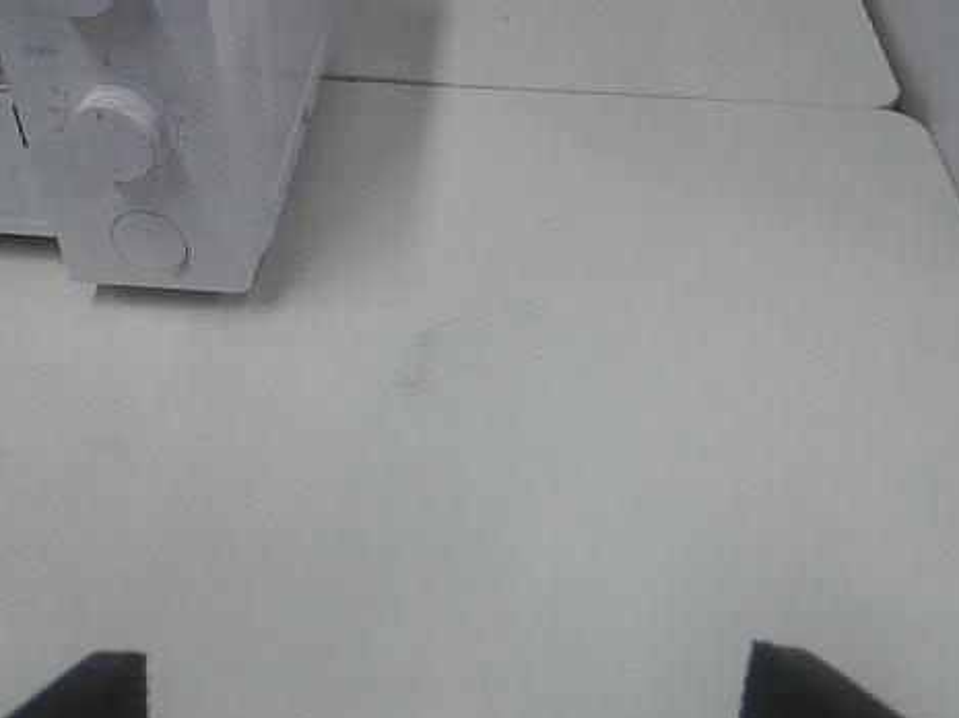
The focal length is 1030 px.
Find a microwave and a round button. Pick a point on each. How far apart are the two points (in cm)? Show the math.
Microwave: at (120, 128), depth ≈ 43.8 cm
Round button: at (147, 238), depth ≈ 49.9 cm
Offset across the image ≈ 3.4 cm
Depth offset = 49.9 − 43.8 = 6.1 cm
Distance = √(offset across the image² + depth offset²) = √(3.4² + 6.1²) = 7.0 cm
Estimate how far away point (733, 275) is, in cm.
56.8
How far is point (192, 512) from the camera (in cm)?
44.7
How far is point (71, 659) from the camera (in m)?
0.398
